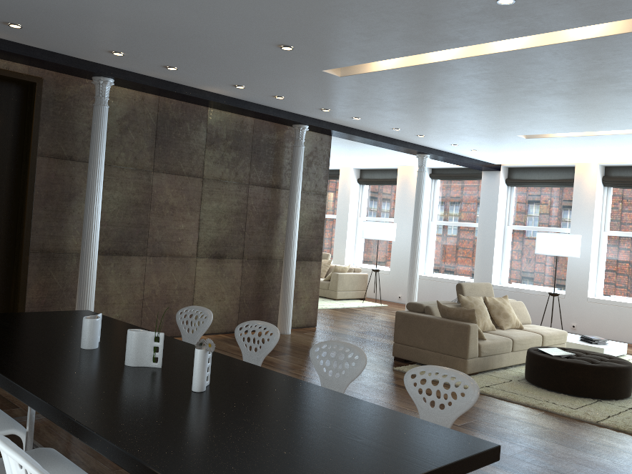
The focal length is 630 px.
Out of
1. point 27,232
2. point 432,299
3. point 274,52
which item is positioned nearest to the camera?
point 274,52

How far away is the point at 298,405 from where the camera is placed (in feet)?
8.85

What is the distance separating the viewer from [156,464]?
193cm

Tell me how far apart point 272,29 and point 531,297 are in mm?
8668

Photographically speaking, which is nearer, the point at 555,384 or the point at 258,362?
the point at 258,362

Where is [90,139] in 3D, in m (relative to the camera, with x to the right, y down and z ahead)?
(-2.47, -1.07, 6.86)

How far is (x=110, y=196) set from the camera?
278 inches

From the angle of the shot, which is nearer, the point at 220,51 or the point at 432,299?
the point at 220,51

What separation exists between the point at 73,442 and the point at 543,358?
4.70 meters

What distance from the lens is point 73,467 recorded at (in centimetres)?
252

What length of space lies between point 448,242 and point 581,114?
6.57 meters

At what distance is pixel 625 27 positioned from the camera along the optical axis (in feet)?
14.4

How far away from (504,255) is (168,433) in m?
11.3

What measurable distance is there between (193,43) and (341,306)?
303 inches

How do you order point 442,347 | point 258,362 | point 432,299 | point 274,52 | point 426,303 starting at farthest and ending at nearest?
point 432,299, point 426,303, point 442,347, point 274,52, point 258,362

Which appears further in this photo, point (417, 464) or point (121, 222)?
point (121, 222)

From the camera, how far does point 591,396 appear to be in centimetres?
637

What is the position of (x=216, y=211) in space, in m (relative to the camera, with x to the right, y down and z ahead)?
(-1.28, -0.32, 8.14)

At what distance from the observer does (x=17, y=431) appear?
2.91 meters

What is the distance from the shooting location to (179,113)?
7.64 metres

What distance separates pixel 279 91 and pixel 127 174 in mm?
1983

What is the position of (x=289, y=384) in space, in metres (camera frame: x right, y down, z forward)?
(-0.13, 0.71, 3.03)

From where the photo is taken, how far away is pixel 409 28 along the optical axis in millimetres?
4618
